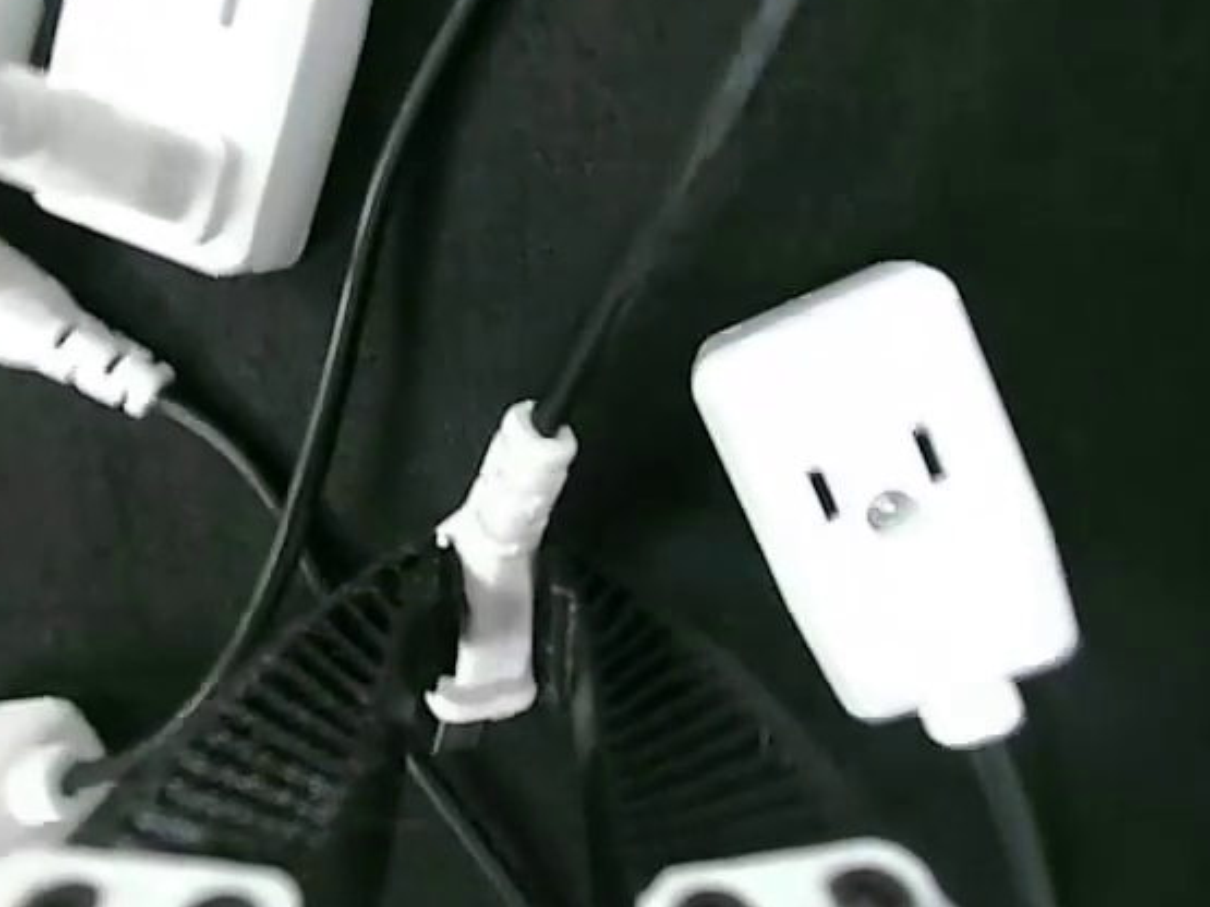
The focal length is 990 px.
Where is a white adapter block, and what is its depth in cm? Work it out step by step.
Position in the image: (851, 404)
Edges: (806, 298), (994, 737)
Size in pixels = √((994 − 806)² + (737 − 298)²) = 478 px
True size ≈ 5.7 cm
Distance = focal length × true size / size in pixels = 990 × 5.7 / 478 = 11.8 cm
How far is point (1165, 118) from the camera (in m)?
0.11
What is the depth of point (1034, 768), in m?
0.13
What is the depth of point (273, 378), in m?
0.14
